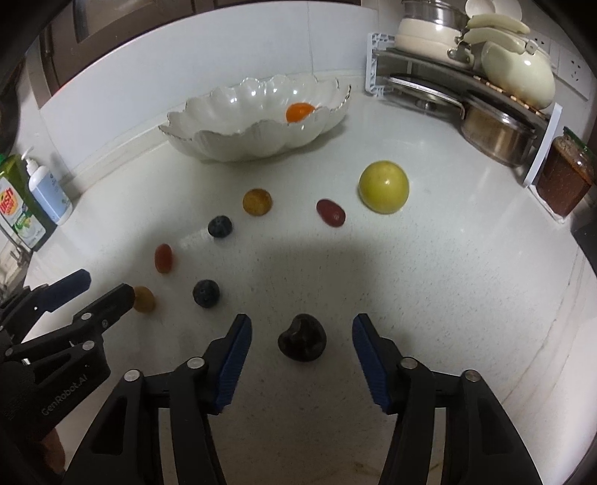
[request] quick q: the point at 246,225 under 300 millimeters from the cam? Return JSON.
[reply] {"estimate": true}
[request] What distance separates the point at 408,209 from the camera? Answer in mm. Return JSON.
[reply] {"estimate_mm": 211}
[request] From where the camera sits, does the point at 208,302 lie nearer than the point at 227,75? Return JSON.
[reply] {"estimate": true}
[request] Which is nearer to the camera, would you say: the point at 334,362 or the point at 132,218? Return JSON.
[reply] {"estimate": "point at 334,362"}
[request] How far do you reckon the point at 227,75 is from the point at 132,218? Answer in mm. Return JSON.
[reply] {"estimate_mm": 331}
